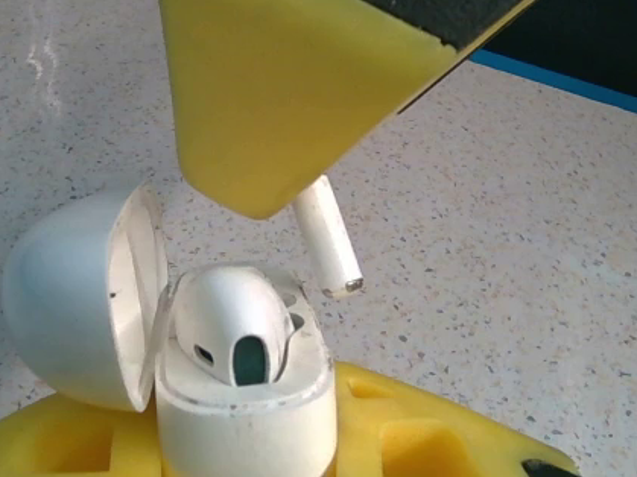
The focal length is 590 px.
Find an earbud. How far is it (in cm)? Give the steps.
Position in the image: (233, 324)
Edge pixels: (233, 266), (233, 385)
Apparent size = 385 - 266 = 119 px
Physical size ≈ 1.3 cm
Distance from the camera = focal length * physical size / apparent size = 590 * 1.3 / 119 = 6.4 cm
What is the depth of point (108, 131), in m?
0.36
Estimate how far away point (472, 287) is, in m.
0.29
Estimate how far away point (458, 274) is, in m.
0.30
